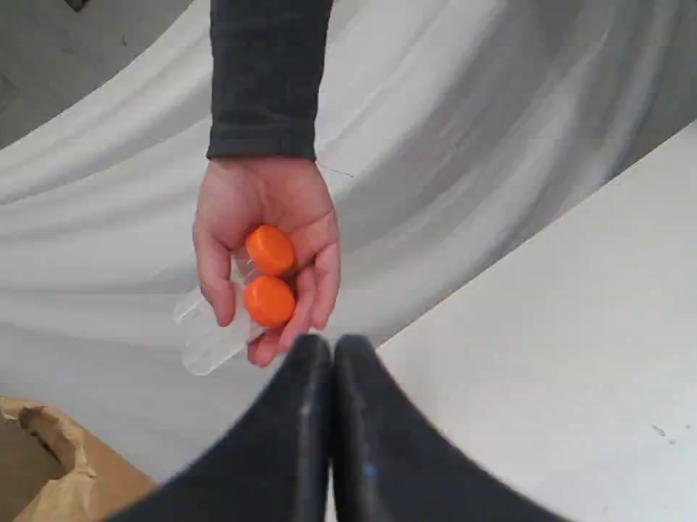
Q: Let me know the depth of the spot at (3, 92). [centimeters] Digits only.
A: 349.7
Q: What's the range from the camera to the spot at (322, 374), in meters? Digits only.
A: 0.100
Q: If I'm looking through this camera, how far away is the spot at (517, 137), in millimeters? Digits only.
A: 1172
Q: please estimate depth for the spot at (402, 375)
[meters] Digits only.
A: 0.650
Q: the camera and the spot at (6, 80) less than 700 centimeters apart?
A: Yep
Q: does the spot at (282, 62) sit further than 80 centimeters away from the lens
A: Nope
